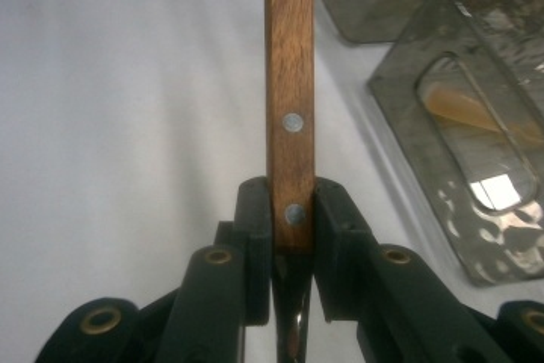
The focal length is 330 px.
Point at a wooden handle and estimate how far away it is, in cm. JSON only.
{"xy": [292, 43], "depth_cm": 8.3}
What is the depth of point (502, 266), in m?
0.16
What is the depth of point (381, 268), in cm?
6.4
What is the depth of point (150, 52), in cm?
19.9
